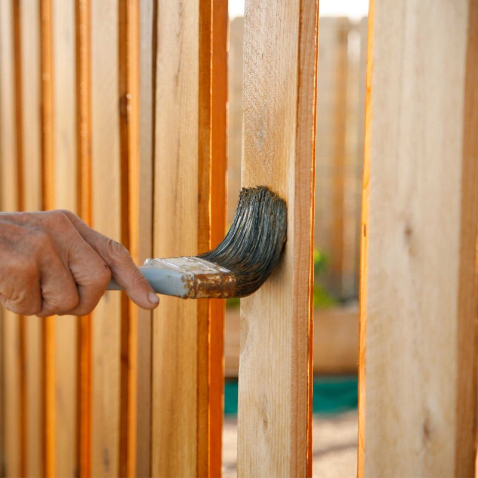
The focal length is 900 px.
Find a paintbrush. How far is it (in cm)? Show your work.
Pixel: (229, 256)
Endpoints: (109, 290), (285, 218)
Span in the image = sqrt((285 - 109)^2 + (290 - 218)^2) = 190 px
Real span ≈ 14.6 cm
Distance from the camera = focal length * real span / span in the image = 900 * 14.6 / 190 = 69.2 cm
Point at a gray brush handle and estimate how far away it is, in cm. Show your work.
Pixel: (161, 281)
Endpoints: (111, 279), (189, 282)
Span in the image = sqrt((189 - 111)^2 + (282 - 279)^2) = 78 px
Real span ≈ 6.0 cm
Distance from the camera = focal length * real span / span in the image = 900 * 6.0 / 78 = 69.2 cm
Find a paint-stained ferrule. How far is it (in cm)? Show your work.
Pixel: (196, 277)
Endpoints: (144, 263), (235, 288)
Span in the image = sqrt((235 - 144)^2 + (288 - 263)^2) = 94 px
Real span ≈ 6.9 cm
Distance from the camera = focal length * real span / span in the image = 900 * 6.9 / 94 = 66.1 cm
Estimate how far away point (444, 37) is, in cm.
65.2
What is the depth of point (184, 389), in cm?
93.8
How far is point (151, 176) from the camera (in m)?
0.999
